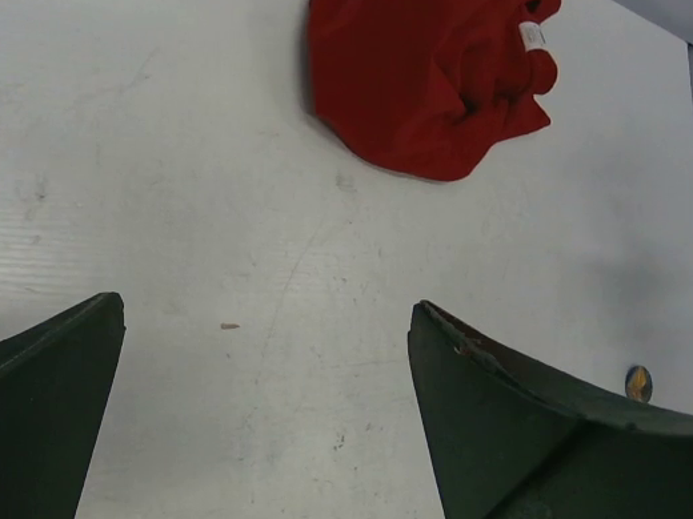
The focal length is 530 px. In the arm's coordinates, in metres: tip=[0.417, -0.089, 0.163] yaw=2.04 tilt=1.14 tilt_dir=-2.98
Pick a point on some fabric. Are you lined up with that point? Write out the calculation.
Fabric: at (427, 76)
Where the gripper would land if lowered vertically: (120, 318)
Error right in the image ≈ 0.154 m
Error up in the image ≈ 0.146 m
Image right, in the arm's axes = (cos(yaw), sin(yaw)) = (cos(2.04), sin(2.04)) = (-0.452, 0.892)
Image up, in the arm's axes = (-sin(yaw), cos(yaw)) = (-0.892, -0.452)
Move = error right * image right + error up * image up = 0.154 * (-0.452, 0.892) + 0.146 * (-0.892, -0.452) = (-0.200, 0.071) m
New position = tip + move = (0.417, -0.089) + (-0.200, 0.071) = (0.217, -0.018) m
Distance to move = sqrt((-0.200)^2 + 0.071^2) = 0.212 m
Lined up (within 0.02 m)? 0.212 >= 0.02, so no
